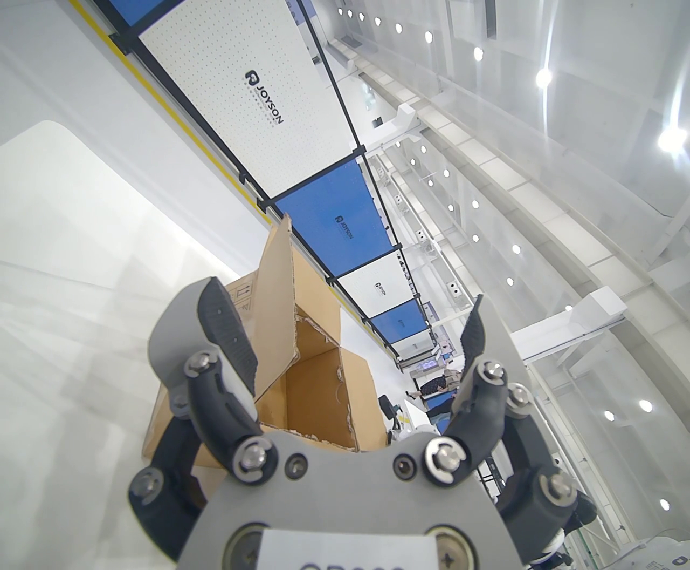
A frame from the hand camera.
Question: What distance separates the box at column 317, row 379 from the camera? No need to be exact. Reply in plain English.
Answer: It's 0.6 metres away.

